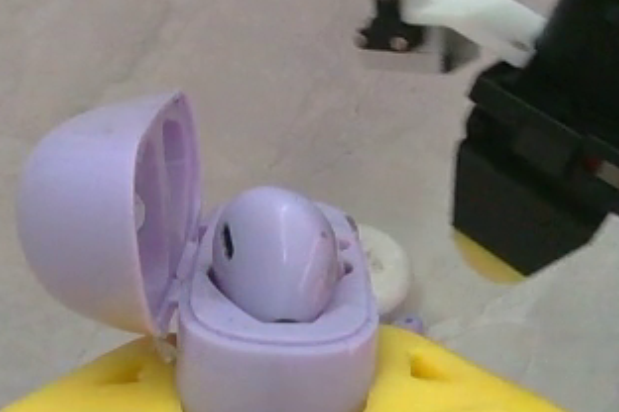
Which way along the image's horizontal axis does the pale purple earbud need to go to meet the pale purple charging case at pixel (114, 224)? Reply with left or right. Left.
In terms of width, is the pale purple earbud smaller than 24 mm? Yes.
